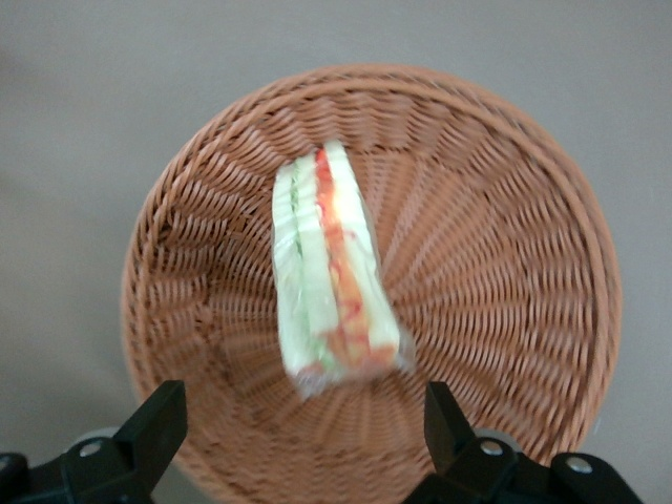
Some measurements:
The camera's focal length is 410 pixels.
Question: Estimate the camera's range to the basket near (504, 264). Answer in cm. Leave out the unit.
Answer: 27.2

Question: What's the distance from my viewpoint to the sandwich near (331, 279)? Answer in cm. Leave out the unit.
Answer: 17.8

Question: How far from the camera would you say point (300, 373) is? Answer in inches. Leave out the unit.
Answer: 6.3

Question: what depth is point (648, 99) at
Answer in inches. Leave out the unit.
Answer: 10.6

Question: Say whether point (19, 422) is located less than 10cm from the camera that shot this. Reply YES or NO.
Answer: NO.

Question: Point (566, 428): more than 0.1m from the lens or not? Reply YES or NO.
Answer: YES.

